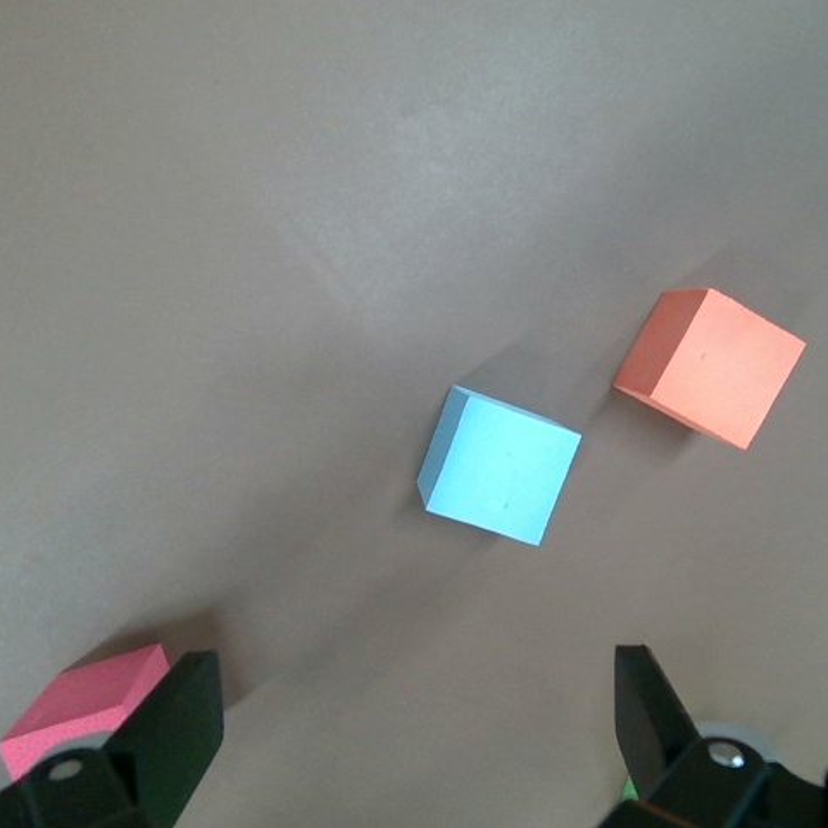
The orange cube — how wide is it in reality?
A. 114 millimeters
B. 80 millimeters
B.
